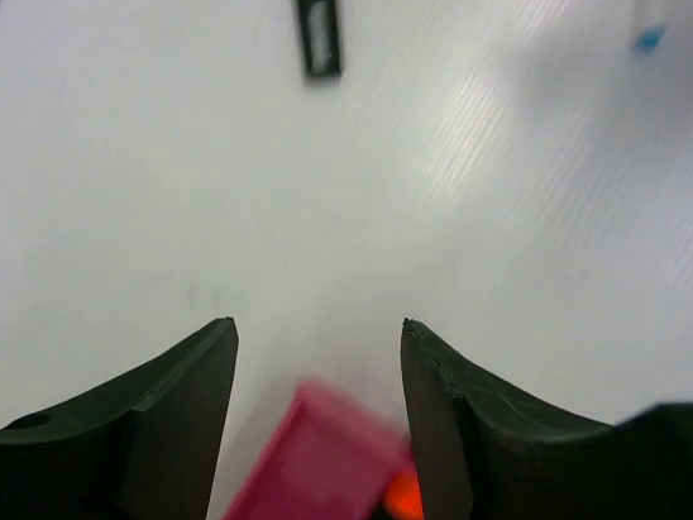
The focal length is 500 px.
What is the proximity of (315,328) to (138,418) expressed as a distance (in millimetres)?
239

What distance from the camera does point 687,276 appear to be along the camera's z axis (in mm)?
287

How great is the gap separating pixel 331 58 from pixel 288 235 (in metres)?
0.110

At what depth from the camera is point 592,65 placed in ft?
0.944

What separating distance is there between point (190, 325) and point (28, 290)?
0.124 meters

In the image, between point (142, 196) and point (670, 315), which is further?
point (142, 196)

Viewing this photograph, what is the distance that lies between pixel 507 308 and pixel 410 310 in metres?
0.059

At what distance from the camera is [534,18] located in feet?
0.953

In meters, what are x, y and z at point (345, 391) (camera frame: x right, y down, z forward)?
(-0.001, 0.085, 0.317)

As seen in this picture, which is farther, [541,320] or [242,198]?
[242,198]

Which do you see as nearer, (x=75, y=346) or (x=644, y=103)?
(x=644, y=103)

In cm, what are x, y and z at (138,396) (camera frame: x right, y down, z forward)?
(-3.7, 2.4, 8.6)

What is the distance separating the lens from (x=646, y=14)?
28.0 centimetres

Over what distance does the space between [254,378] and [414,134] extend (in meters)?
0.186

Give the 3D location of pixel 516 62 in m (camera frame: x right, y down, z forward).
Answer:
(0.100, -0.115, 0.293)

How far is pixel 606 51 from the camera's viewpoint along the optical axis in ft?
0.939

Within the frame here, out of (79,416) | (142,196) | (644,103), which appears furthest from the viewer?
(142,196)

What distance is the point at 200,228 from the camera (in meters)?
0.324

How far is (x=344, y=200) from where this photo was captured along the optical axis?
0.311 metres

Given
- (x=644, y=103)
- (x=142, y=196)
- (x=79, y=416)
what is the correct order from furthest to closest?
(x=142, y=196) > (x=644, y=103) > (x=79, y=416)

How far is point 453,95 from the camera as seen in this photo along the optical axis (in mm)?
299

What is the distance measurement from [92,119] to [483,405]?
33.7 cm

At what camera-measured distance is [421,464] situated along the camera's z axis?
12.0 centimetres
